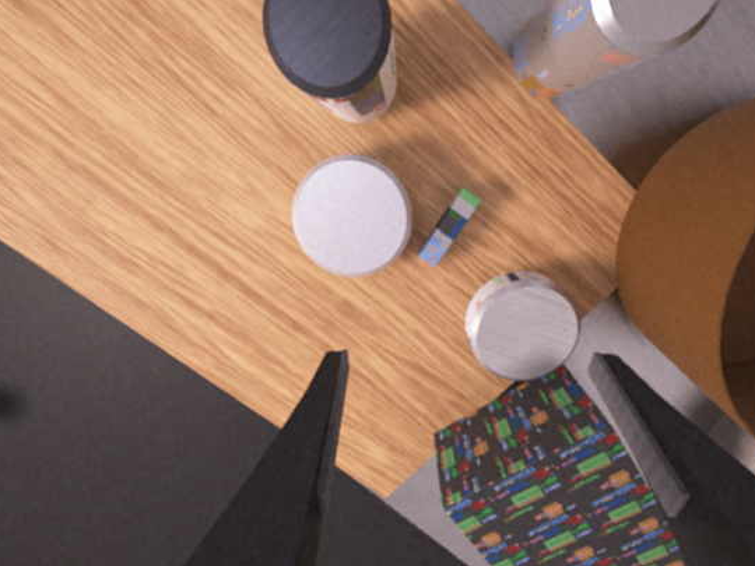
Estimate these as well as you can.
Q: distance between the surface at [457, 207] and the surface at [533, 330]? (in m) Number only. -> 0.109
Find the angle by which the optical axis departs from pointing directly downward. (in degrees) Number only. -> 16
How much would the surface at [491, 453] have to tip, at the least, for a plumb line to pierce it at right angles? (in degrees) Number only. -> 90
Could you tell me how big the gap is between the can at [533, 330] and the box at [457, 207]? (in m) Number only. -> 0.043
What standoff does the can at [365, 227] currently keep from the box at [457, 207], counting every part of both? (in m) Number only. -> 0.014
